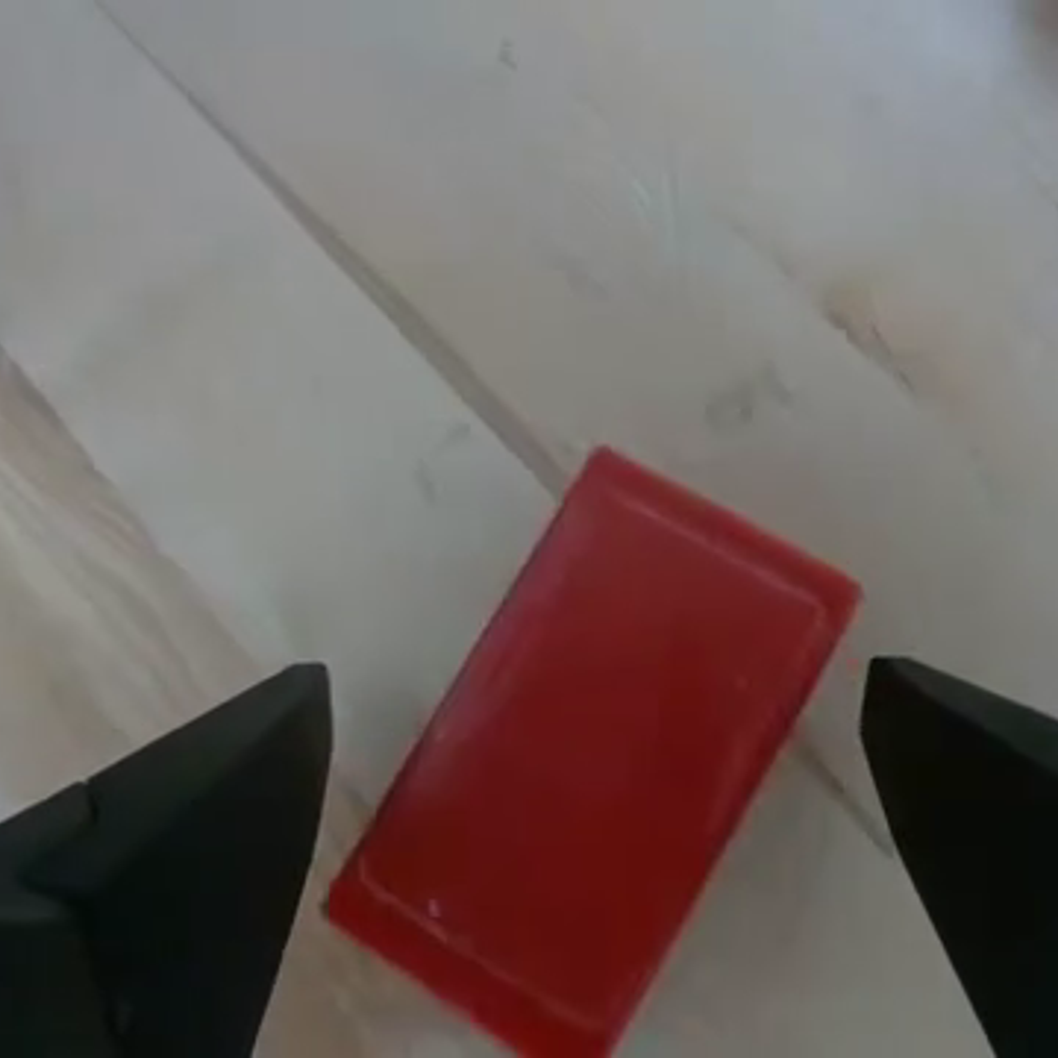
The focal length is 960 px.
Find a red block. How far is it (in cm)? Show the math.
Pixel: (533, 856)
Edges: (453, 1000), (731, 515)
Size in pixels = sqrt((731 - 453)^2 + (1000 - 515)^2) = 559 px
Physical size: about 6.0 cm
Depth = focal length * physical size / size in pixels = 960 * 6.0 / 559 = 10.3 cm
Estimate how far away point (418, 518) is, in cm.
12.7
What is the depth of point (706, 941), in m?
0.11
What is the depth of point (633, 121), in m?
0.14
